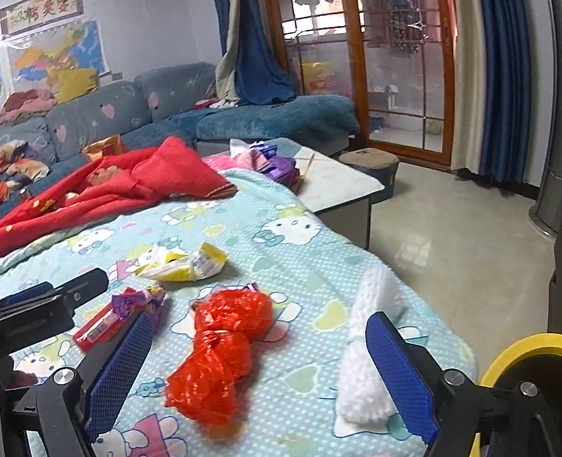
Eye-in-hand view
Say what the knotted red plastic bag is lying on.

The patterned light-blue cloth

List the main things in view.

A blue sofa, a red cloth, a knotted red plastic bag, a white bundle, a yellow-and-white wrapper, a patterned cloth, blue curtains, a glass-paned door and black gripper fingers are in view.

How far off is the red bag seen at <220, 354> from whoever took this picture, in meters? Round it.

approximately 0.2 metres

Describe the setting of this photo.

It is a living room with a sofa, curtains and a glass-paned door.

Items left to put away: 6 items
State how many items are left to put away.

There are 6 items left to put away.

